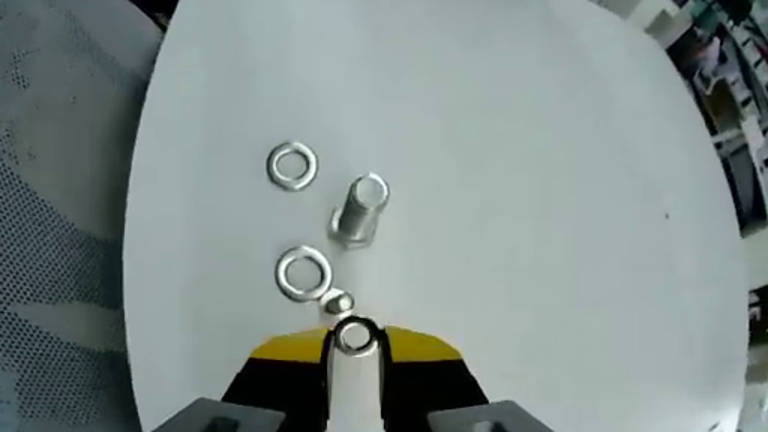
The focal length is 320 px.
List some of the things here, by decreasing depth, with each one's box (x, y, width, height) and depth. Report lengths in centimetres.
1. silver metal washer: [267, 141, 51, 51], 21.7 cm
2. silver metal washer: [274, 246, 58, 57], 20.0 cm
3. silver metal bolt: [330, 172, 60, 76], 17.0 cm

